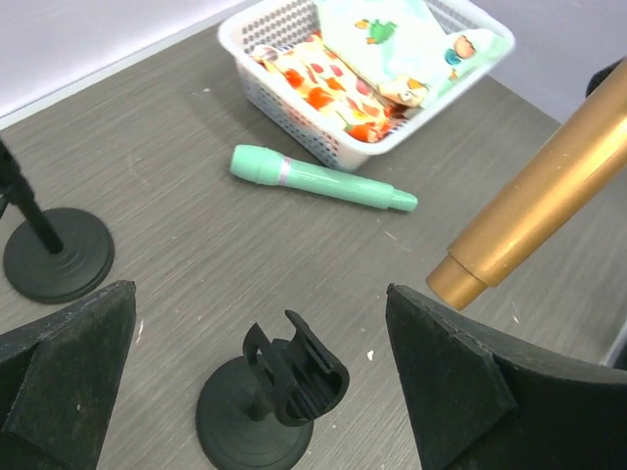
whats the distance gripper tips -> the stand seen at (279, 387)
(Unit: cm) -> 7.2
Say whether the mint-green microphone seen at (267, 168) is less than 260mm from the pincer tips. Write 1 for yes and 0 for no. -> 0
